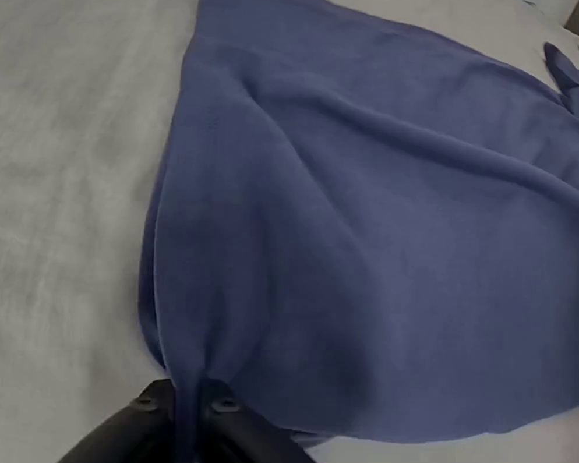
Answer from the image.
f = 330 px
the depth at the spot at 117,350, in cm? 10.3 cm
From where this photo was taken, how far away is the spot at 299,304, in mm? 129 mm
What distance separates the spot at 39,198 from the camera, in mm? 116 mm
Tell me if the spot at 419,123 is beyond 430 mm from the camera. no
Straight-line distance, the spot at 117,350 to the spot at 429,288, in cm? 13.7 cm
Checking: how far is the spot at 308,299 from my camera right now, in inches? 5.1 in
